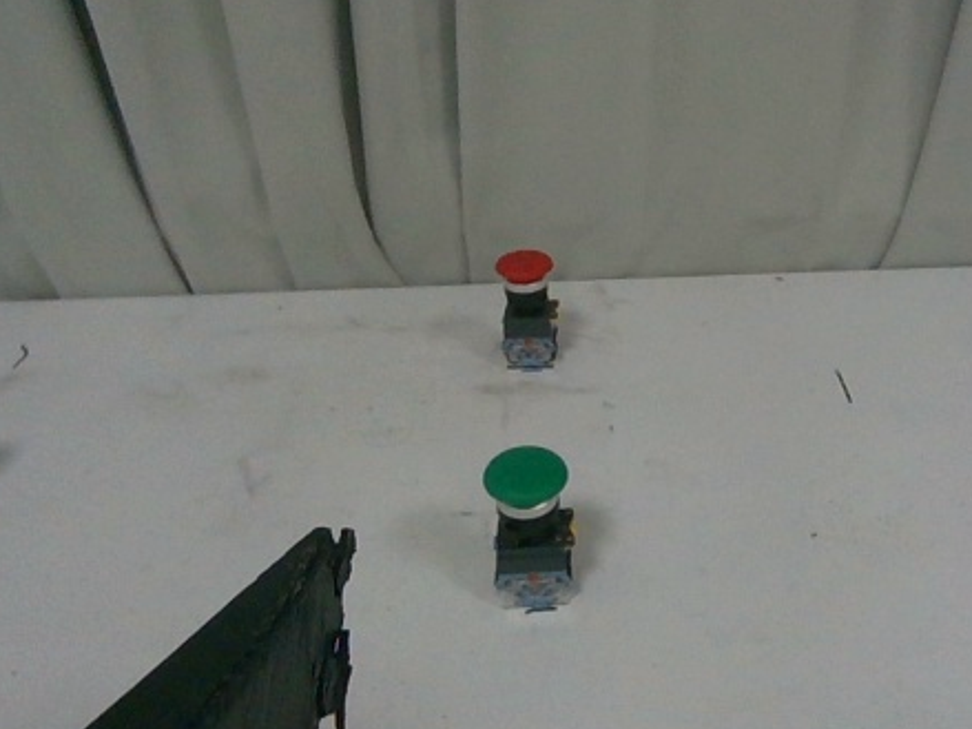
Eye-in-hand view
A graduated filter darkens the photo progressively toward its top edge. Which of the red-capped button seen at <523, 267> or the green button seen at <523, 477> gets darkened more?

the red-capped button

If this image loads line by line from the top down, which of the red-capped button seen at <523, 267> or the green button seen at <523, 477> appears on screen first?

the red-capped button

